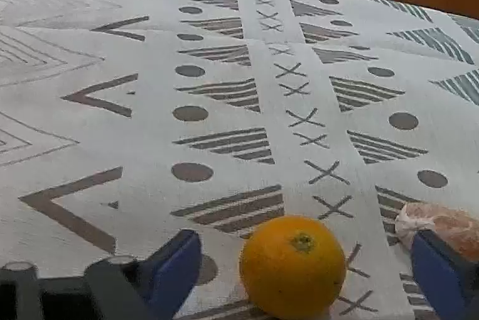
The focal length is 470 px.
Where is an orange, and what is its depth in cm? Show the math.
Position in the image: (292, 268)
Opposite edges: (241, 249), (342, 285)
Span in the image = sqrt((342 - 241)^2 + (285 - 249)^2) = 107 px
True span ≈ 3.8 cm
Depth = focal length * true span / span in the image = 470 * 3.8 / 107 = 16.7 cm
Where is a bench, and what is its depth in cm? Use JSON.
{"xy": [63, 98], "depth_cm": 23.4}
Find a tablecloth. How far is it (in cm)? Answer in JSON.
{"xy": [0, 98], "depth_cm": 22.1}
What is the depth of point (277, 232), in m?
0.161
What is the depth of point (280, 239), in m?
0.158
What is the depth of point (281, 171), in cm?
22.0
